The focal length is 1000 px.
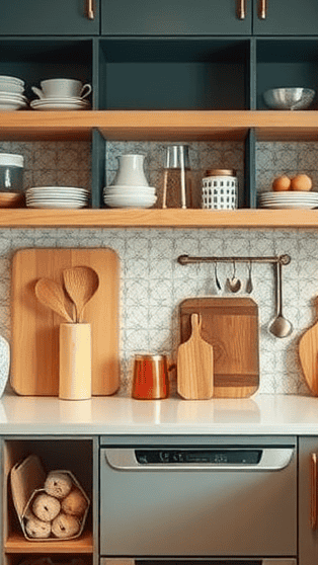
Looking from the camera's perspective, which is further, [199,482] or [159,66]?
[159,66]

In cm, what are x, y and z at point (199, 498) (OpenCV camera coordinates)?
(12, 64, 297)

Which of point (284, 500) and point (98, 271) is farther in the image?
point (98, 271)

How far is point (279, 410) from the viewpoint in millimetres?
3234

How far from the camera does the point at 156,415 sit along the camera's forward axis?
311cm

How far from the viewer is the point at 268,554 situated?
296 cm

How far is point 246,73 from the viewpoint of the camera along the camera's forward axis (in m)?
3.39

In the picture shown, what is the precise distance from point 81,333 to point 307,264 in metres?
0.86

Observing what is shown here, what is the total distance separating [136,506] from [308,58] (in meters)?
1.67

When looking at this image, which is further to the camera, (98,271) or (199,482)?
(98,271)

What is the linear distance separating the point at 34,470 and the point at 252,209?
1.12 m

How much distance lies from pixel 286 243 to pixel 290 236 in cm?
3

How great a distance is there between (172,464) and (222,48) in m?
1.40

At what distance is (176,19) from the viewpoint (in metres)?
3.27

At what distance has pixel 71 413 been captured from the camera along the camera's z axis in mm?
3149

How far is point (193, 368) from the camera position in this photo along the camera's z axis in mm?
3426

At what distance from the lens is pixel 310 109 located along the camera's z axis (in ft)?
11.5

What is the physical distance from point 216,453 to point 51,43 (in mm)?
1446

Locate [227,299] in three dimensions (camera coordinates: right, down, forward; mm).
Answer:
(246, 60, 3591)

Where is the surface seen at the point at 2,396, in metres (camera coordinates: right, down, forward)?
(-0.56, 0.40, 3.53)

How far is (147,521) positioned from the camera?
297 centimetres
